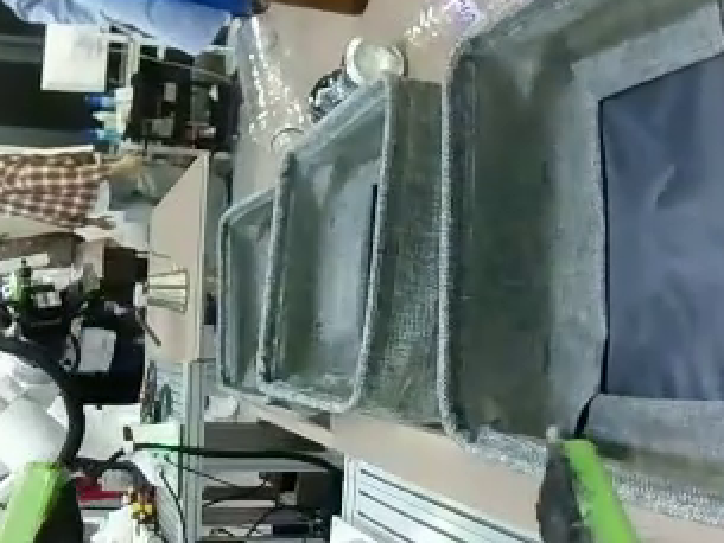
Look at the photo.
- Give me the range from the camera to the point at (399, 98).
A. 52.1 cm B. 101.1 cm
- A
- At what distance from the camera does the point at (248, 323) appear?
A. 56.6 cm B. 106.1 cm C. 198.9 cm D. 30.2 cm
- B
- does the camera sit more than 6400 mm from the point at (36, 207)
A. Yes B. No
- B
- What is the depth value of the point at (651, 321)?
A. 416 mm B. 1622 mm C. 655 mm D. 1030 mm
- A
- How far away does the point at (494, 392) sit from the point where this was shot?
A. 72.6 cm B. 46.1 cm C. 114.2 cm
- B
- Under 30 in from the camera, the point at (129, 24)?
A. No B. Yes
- A
